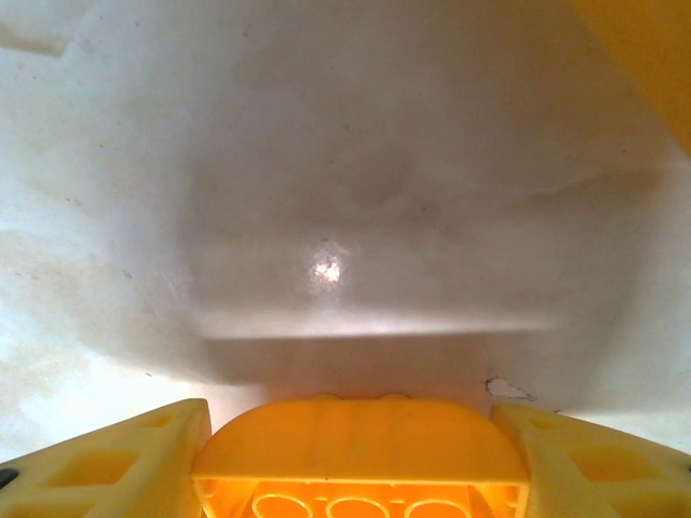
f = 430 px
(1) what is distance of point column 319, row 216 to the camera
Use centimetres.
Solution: 7.7 cm
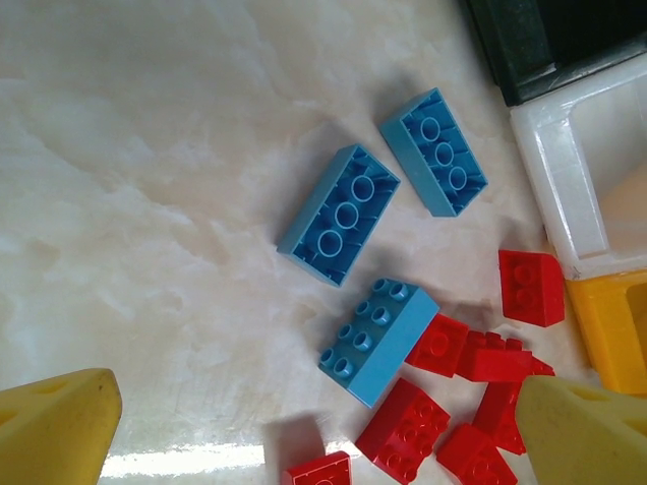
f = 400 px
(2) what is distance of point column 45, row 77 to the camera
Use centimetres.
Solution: 15.6 cm
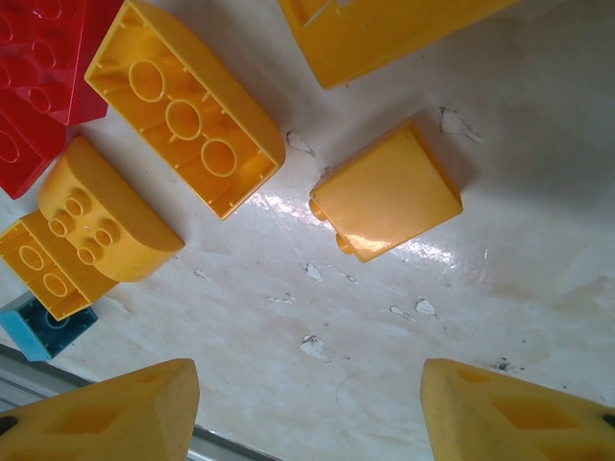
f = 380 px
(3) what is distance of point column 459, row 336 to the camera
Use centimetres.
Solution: 15.3 cm
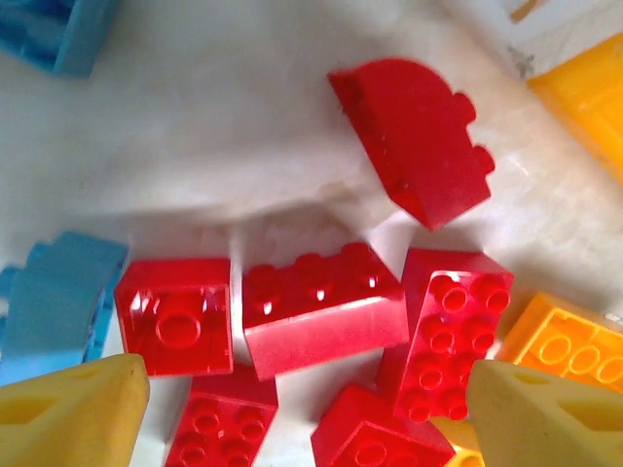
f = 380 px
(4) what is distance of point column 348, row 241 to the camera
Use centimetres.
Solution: 13.6 cm
